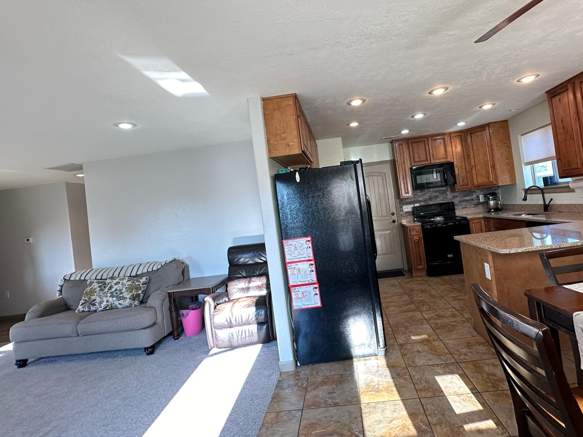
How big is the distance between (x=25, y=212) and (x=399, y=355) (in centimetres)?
705

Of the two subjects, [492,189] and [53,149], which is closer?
[53,149]

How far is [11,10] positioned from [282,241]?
209 cm

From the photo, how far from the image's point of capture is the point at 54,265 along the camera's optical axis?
6.60 metres

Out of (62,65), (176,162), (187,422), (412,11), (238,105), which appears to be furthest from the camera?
(176,162)

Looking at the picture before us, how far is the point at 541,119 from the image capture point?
12.5ft

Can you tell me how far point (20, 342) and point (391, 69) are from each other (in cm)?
466

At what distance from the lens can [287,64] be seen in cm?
218

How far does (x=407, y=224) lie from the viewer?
5.08 m

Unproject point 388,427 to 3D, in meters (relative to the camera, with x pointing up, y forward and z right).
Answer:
(-1.19, 1.95, 0.57)

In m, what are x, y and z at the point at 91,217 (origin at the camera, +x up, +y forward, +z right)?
(0.05, 5.14, -2.82)

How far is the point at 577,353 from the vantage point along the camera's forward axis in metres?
1.40

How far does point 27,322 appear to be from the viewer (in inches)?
159

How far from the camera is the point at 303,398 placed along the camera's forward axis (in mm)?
2415

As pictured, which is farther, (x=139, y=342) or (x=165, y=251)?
(x=165, y=251)

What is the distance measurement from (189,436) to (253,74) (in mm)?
2378

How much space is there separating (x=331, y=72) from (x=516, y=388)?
216 centimetres

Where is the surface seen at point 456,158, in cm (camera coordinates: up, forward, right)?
(97, 500, 265)

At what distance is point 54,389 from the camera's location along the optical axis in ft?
11.0

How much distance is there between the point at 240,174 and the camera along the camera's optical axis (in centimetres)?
470

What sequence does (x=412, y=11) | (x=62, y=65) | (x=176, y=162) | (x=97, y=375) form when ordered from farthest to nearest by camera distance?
(x=176, y=162), (x=97, y=375), (x=62, y=65), (x=412, y=11)

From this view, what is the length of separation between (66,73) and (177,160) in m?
2.76
